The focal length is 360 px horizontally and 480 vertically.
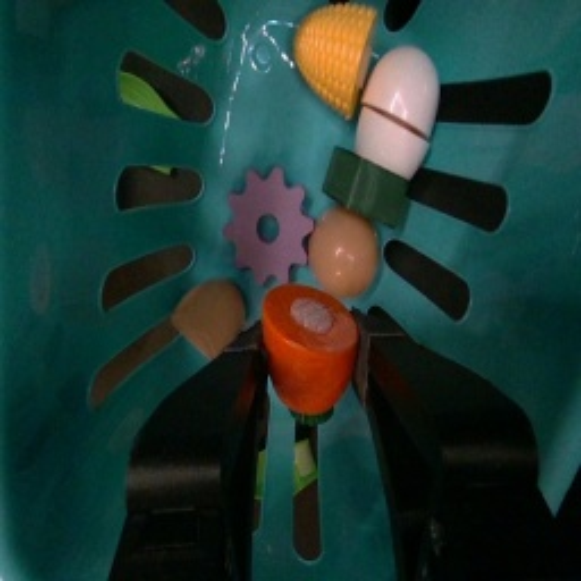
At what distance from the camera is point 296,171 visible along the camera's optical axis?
0.666 feet

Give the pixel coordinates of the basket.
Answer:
(69, 137)

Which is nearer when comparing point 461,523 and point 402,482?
point 461,523

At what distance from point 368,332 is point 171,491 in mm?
72

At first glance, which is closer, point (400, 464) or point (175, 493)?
point (175, 493)

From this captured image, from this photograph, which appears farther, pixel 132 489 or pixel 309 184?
pixel 309 184

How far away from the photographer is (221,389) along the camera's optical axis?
92 millimetres

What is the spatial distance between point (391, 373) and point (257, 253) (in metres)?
0.127

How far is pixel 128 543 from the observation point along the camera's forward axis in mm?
68

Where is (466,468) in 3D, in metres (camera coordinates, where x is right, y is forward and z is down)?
(0.035, 0.071, 0.027)

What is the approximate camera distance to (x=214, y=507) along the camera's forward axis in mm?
71

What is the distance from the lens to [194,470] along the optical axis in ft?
0.233

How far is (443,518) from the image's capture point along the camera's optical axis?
73 millimetres

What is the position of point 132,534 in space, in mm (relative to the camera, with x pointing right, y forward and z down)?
(-31, 69, 36)

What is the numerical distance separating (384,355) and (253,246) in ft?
0.399

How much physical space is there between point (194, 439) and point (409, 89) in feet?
0.452

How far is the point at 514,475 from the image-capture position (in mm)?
71

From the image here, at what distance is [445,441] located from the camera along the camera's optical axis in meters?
0.072
